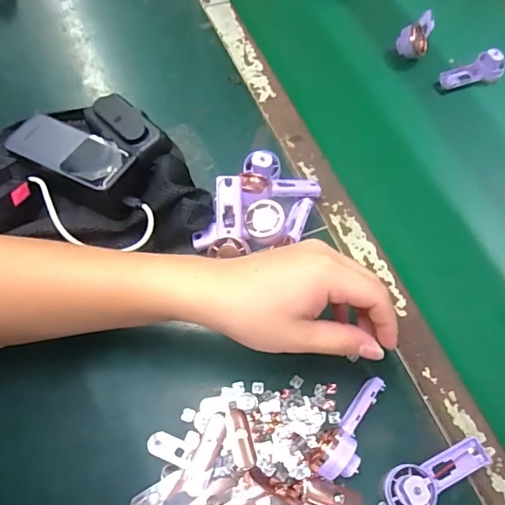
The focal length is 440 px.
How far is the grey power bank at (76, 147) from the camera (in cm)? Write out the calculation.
Endpoints: (15, 129), (122, 173)
Real size ≈ 11.3 cm
Apparent size = √((122 - 15)² + (173 - 129)²) = 116 px
Depth = focal length · real size / apparent size = 440 · 11.3 / 116 = 42.9 cm
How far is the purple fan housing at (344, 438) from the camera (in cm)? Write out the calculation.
Endpoints: (373, 377), (332, 481)
Real size ≈ 9.4 cm
Apparent size = √((373 - 332)² + (481 - 377)²) = 112 px
Depth = focal length · real size / apparent size = 440 · 9.4 / 112 = 36.9 cm
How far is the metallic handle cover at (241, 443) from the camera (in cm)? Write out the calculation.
Endpoints: (233, 406), (247, 472)
Real size ≈ 5.7 cm
Apparent size = √((247 - 233)² + (472 - 406)²) = 67 px
Depth = focal length · real size / apparent size = 440 · 5.7 / 67 = 37.4 cm
